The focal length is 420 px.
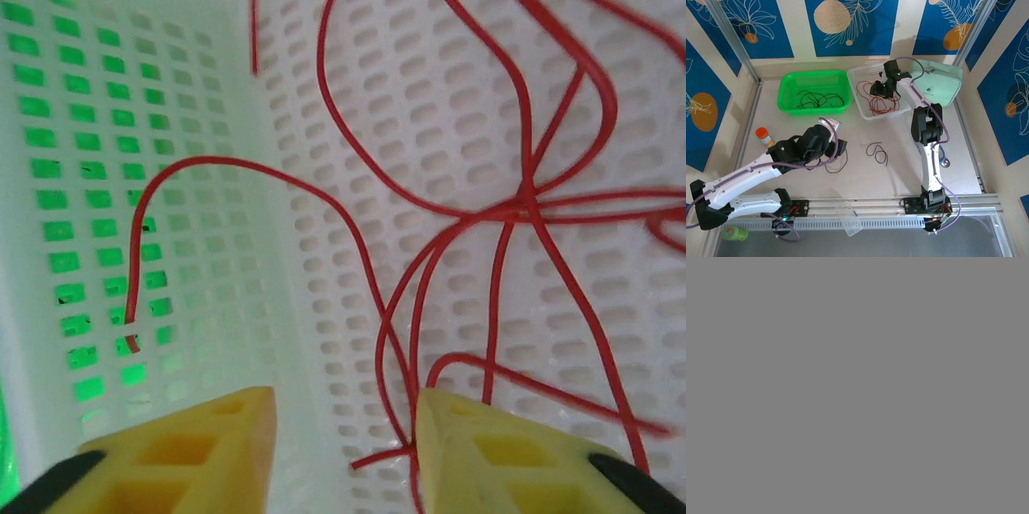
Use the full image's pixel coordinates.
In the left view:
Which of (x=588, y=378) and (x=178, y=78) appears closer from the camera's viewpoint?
(x=588, y=378)

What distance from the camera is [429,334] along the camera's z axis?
0.541 ft

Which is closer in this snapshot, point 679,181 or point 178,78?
point 679,181

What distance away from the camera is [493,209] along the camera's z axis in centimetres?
14.7

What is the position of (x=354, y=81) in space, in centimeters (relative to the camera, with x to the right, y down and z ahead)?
(0.5, -7.1, 17.1)

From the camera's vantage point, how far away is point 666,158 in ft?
0.412

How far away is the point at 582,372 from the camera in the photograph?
141 mm

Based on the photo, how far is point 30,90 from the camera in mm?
134

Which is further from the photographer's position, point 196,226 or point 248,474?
point 196,226

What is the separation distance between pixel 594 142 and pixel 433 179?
0.053m

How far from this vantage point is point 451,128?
0.155 meters

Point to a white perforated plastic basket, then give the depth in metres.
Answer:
(238, 123), 0.188 metres

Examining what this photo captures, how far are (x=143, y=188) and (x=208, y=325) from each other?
2.25 inches

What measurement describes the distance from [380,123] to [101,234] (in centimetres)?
11.0

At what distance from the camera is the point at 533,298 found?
14.6cm

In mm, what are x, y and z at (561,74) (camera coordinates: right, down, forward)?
(72, -60, 137)

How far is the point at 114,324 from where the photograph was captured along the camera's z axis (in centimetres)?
14.0

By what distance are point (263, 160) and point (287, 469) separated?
0.447ft
